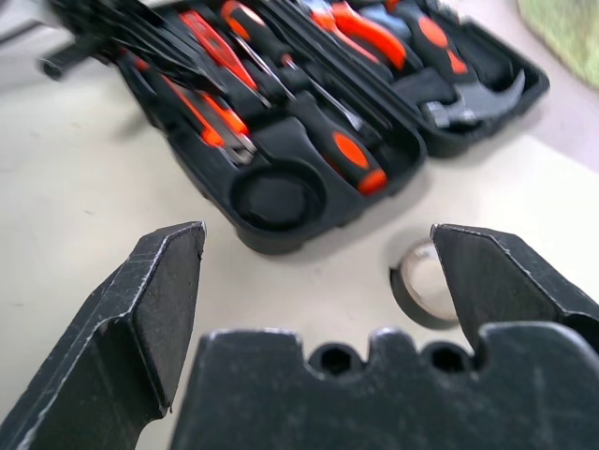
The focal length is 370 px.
Distance, point 128,285 to point 125,35, in cm? Answer in JSON. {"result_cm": 23.7}
Tell me the distance from the viewpoint to point 128,285. In cm, please. Answer in JSON. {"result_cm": 6.4}
Between point 125,35 and point 419,275, which is at greater depth? Answer in JSON. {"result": "point 125,35"}
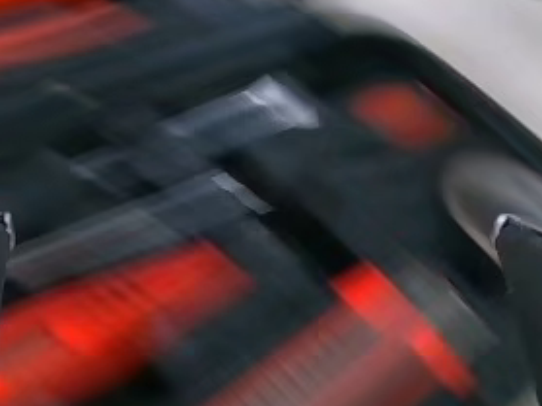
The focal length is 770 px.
Distance, point 457,304 to point 59,74, in cm? Answer in JSON. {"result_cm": 12.9}
Tell me the distance from the viewpoint to point 269,224. In cm, please. Answer in JSON. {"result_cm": 21.3}
Between point 59,74 and point 191,375, which is at greater depth? Answer in JSON. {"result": "point 59,74"}
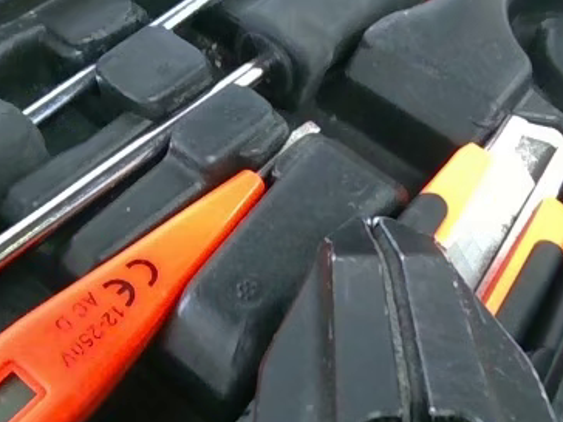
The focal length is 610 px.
Distance, point 537,187 to point 504,40, in cm? Answer in JSON. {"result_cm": 3.8}
Tell me the distance from the viewpoint to point 166,297. In cm, please. Answer in JSON. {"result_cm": 9.8}
Between point 504,40 and point 453,370, which is at greater depth? Answer in JSON. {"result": "point 504,40"}
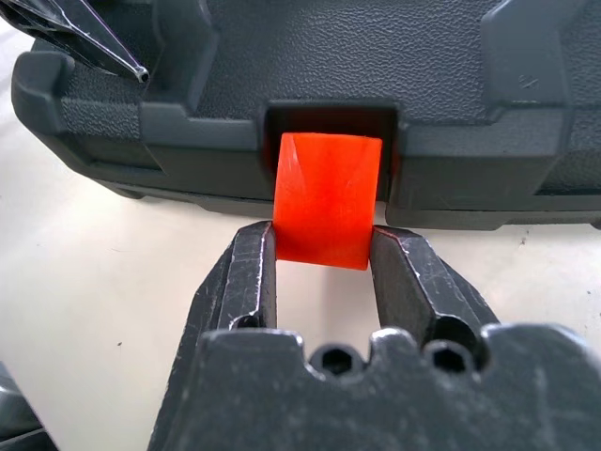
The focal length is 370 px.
Distance, point 162,101 to point 467,304, in cm? Answer in JSON. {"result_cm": 10.0}
Tell me the distance from the viewpoint to point 100,159. In cm, please. Answer in JSON. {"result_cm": 13.9}
